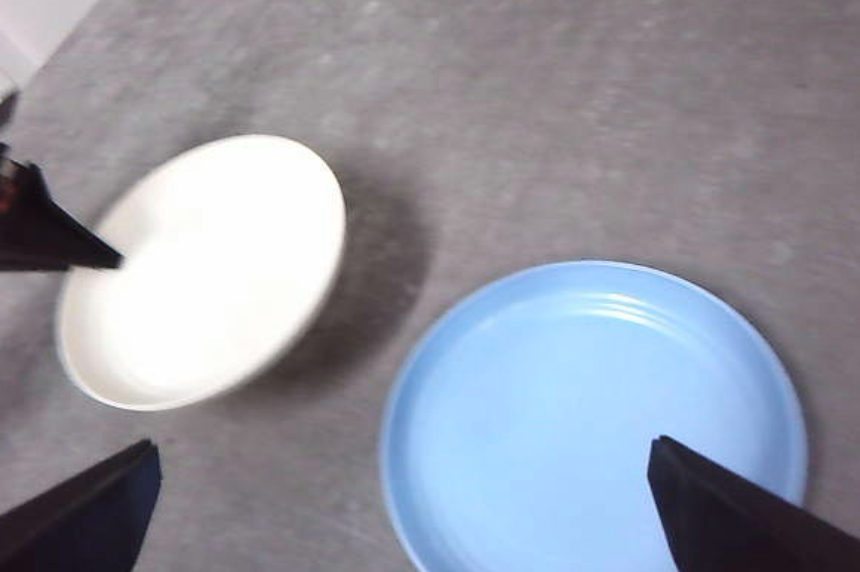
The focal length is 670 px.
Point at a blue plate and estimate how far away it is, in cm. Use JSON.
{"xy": [531, 402], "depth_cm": 36.3}
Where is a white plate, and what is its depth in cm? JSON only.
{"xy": [229, 236], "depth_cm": 47.5}
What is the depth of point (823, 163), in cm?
38.3
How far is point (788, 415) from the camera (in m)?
0.301
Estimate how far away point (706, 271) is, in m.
0.375
